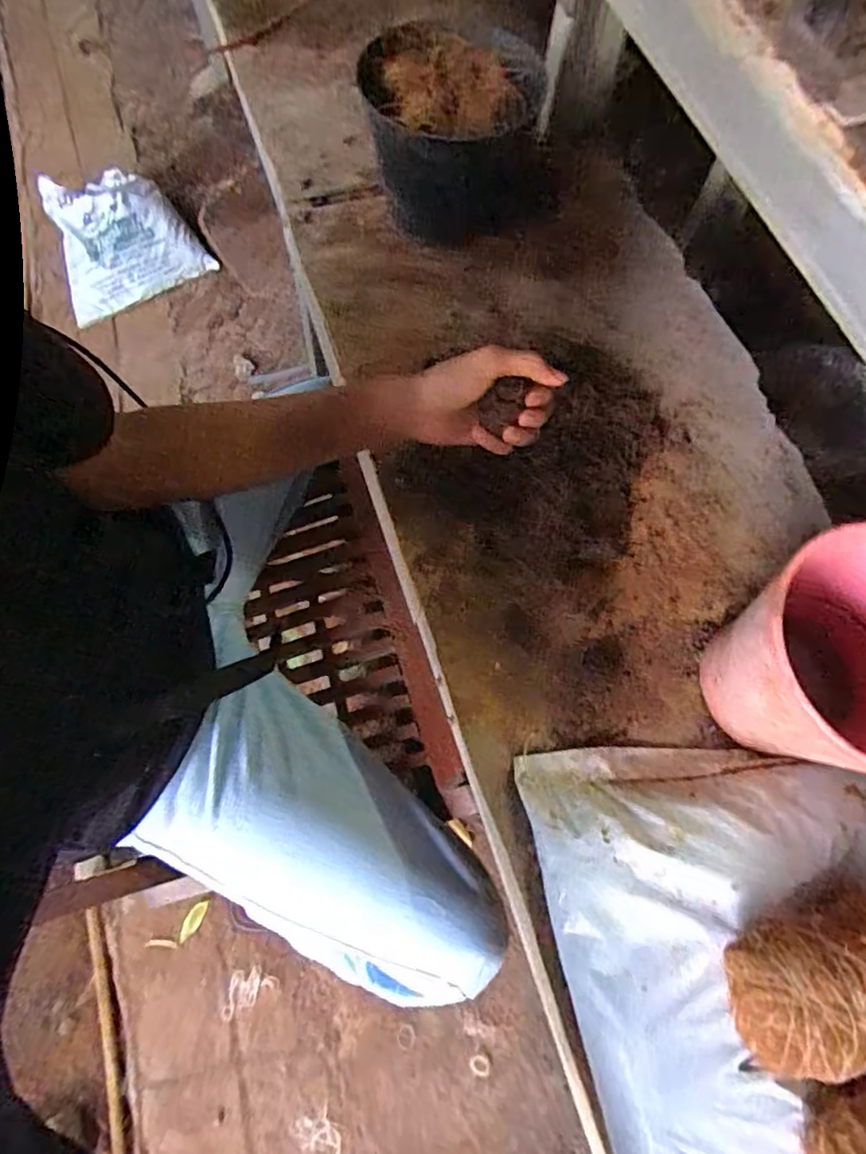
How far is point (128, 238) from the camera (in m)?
1.347
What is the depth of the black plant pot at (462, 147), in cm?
58.4
